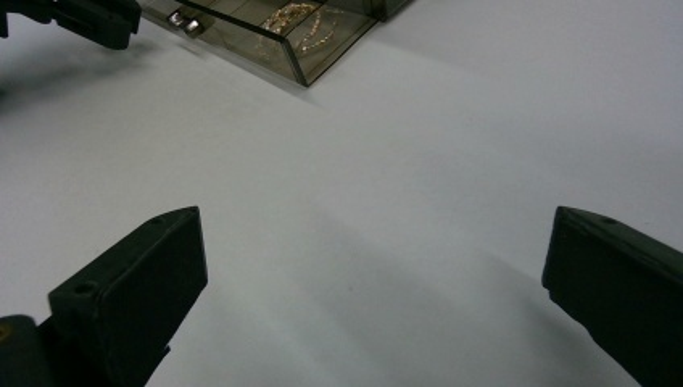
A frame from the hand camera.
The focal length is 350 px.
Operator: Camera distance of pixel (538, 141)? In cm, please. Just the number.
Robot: 14.0
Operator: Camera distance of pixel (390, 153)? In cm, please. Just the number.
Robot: 15.3
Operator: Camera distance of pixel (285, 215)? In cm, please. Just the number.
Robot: 14.8
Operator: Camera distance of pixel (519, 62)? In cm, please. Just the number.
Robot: 16.7
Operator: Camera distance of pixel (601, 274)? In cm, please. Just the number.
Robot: 7.1
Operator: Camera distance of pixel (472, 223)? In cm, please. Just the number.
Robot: 12.7
